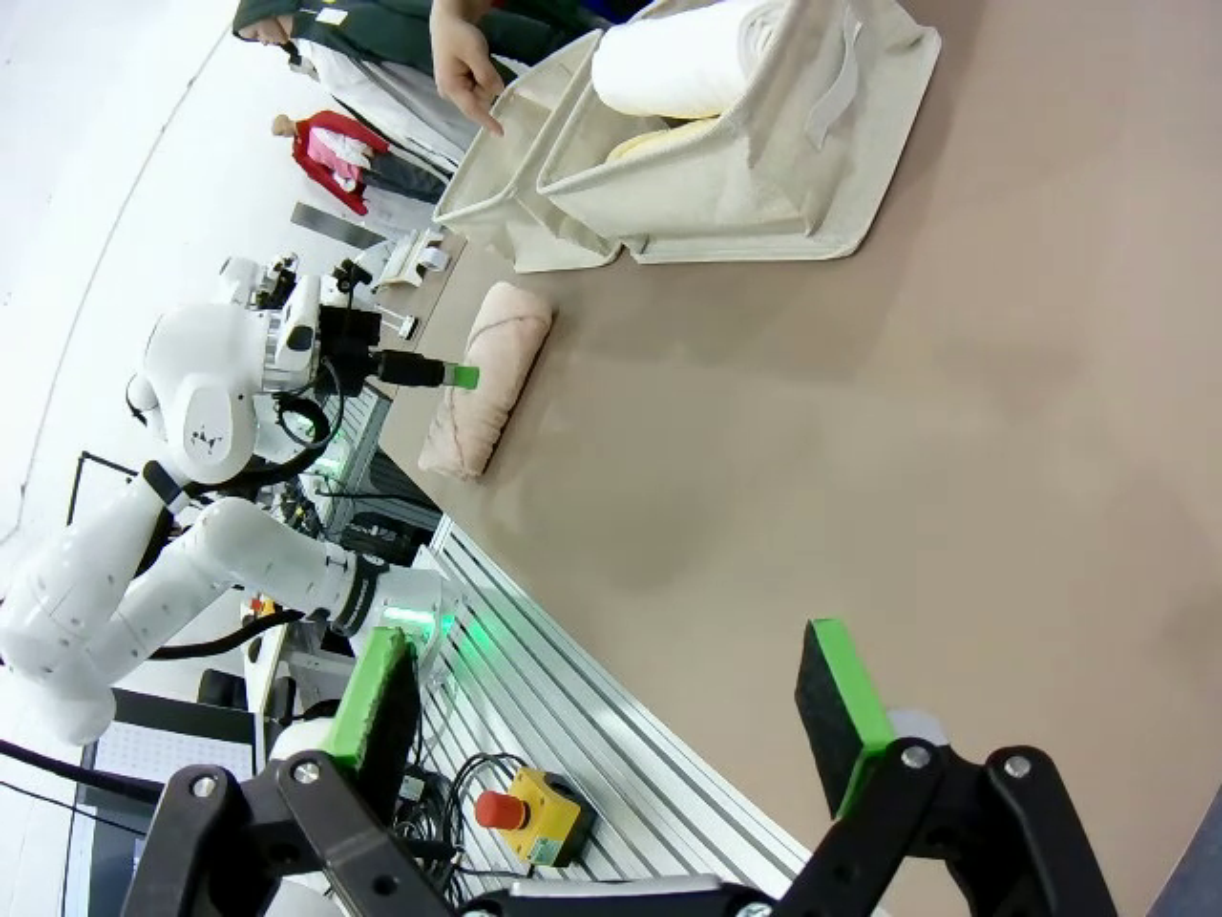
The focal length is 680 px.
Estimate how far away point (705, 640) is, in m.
0.40
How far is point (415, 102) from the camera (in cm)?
154.8
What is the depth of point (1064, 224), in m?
0.29
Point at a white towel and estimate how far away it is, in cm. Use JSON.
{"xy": [684, 65], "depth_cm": 38.2}
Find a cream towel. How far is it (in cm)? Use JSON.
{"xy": [510, 325], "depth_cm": 68.9}
